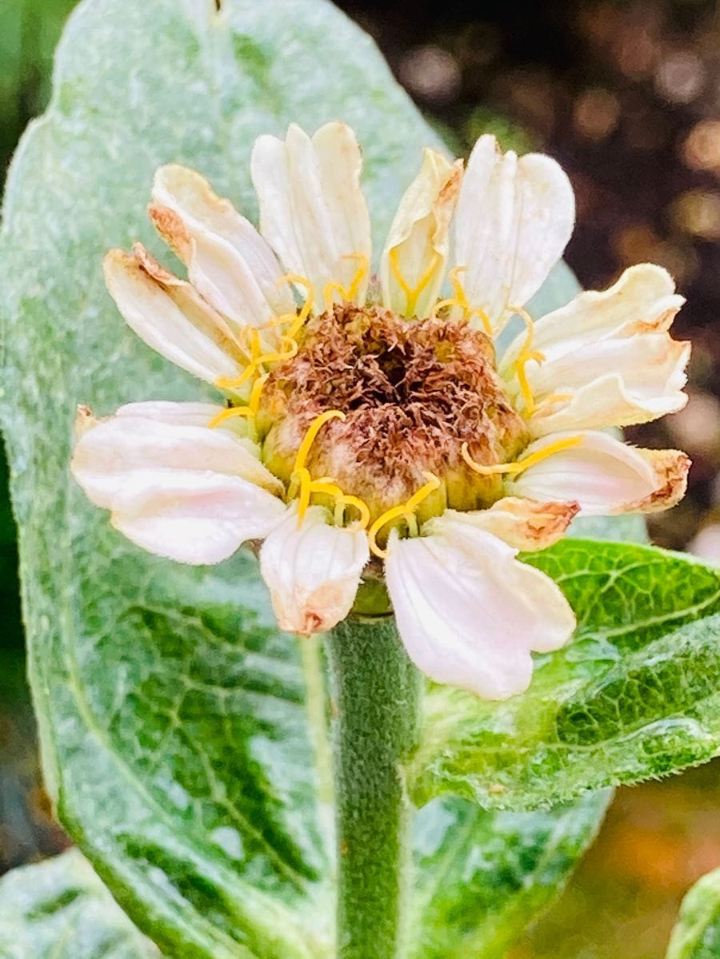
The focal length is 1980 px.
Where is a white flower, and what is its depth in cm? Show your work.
Location: (389, 396)
Endpoints: (120, 310), (682, 487)
Apparent size = √((682 − 120)² + (487 − 310)²) = 589 px
Physical size ≈ 4.1 cm
Distance = focal length × physical size / apparent size = 1980 × 4.1 / 589 = 13.8 cm
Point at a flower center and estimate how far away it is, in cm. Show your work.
Location: (392, 409)
Endpoints: (263, 384), (526, 438)
Apparent size = √((526 − 263)² + (438 − 384)²) = 268 px
Physical size ≈ 1.9 cm
Distance = focal length × physical size / apparent size = 1980 × 1.9 / 268 = 14.0 cm
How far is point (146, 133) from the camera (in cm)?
17.1
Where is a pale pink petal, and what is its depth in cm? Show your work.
Location: (159, 454)
Endpoints: (73, 454), (258, 455)
Apparent size = √((258 − 73)² + (455 − 454)²) = 185 px
Physical size ≈ 1.2 cm
Distance = focal length × physical size / apparent size = 1980 × 1.2 / 185 = 12.8 cm
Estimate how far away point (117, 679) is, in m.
0.16
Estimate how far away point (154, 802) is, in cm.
16.4
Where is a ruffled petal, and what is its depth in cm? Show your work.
Location: (177, 481)
Endpoints: (78, 439), (274, 523)
Apparent size = √((274 − 78)² + (523 − 439)²) = 213 px
Physical size ≈ 1.4 cm
Distance = focal length × physical size / apparent size = 1980 × 1.4 / 213 = 13.0 cm
